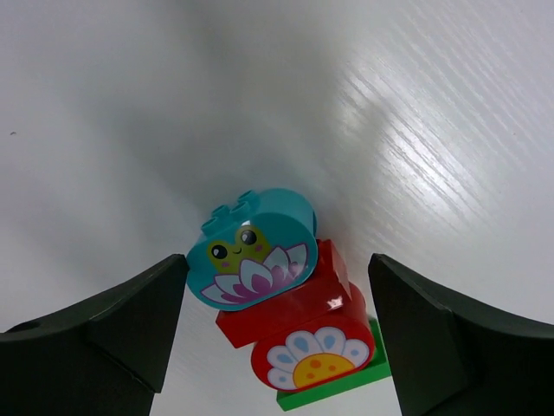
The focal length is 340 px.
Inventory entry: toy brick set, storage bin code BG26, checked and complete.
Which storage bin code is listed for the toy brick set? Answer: BG26
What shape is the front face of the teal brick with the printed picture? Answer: It is a wide shape with rounded ends, like an oval.
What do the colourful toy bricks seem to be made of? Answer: Shiny plastic
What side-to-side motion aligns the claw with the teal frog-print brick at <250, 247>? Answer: left 11 millimetres
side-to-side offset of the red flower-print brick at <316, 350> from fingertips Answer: right 18 millimetres
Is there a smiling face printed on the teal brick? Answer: Yes, there is.
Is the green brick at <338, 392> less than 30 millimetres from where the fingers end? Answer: no
